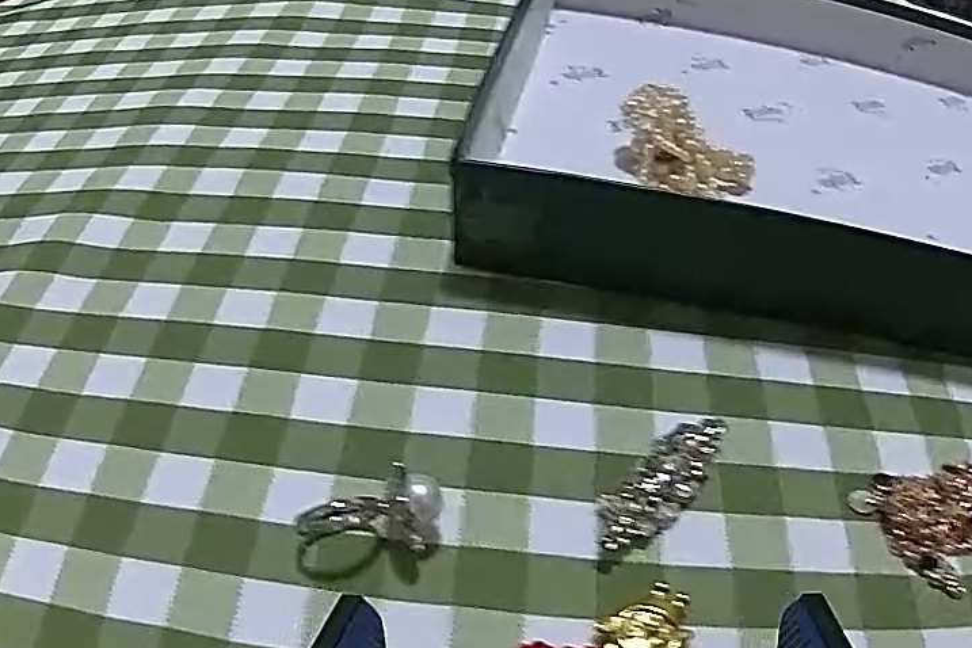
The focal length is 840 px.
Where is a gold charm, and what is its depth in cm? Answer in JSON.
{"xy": [669, 152], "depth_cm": 25.2}
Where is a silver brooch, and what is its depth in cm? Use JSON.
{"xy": [669, 476], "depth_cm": 18.5}
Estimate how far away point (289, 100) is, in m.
0.282
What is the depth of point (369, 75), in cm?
30.2
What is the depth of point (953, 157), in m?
0.315
